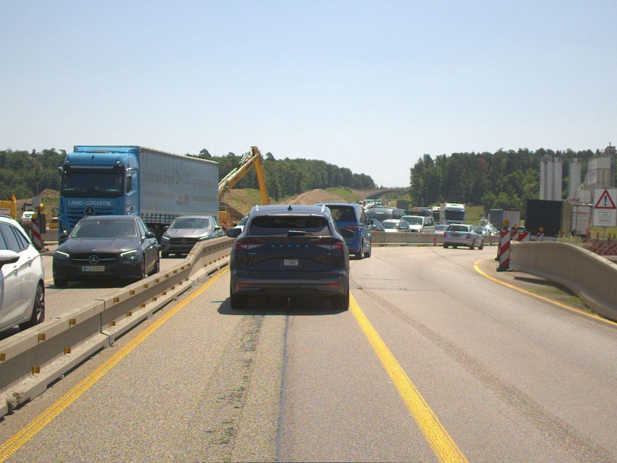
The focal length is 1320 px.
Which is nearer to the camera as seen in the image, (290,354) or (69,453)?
(69,453)

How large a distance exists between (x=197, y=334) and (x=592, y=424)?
7.22m

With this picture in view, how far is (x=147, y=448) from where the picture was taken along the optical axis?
8.38m

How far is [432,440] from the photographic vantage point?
28.6 feet

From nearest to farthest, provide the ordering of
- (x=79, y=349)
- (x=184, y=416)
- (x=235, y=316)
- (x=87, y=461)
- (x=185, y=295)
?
1. (x=87, y=461)
2. (x=184, y=416)
3. (x=79, y=349)
4. (x=235, y=316)
5. (x=185, y=295)

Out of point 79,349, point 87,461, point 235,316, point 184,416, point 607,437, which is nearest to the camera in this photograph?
point 87,461

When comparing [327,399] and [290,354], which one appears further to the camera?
[290,354]

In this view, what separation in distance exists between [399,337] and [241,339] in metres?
1.92

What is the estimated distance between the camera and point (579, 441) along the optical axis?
29.0 ft

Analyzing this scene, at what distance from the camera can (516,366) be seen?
13.2 metres

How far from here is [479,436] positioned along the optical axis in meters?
8.98

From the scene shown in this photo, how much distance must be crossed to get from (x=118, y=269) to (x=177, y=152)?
27.6 m

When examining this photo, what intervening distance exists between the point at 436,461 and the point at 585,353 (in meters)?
6.99

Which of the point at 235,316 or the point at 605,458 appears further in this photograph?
the point at 235,316

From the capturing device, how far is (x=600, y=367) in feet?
43.7

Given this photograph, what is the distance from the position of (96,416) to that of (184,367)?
10.4ft

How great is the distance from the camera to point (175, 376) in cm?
1197

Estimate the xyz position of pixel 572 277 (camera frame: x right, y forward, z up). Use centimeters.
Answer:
(530, 2663, -93)

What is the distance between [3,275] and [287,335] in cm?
373

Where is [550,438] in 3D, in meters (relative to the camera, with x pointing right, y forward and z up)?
(1.64, 8.99, -1.40)

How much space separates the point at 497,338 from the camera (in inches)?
637

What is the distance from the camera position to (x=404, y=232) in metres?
75.1

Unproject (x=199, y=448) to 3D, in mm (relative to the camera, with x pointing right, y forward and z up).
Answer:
(-696, 8468, -1379)
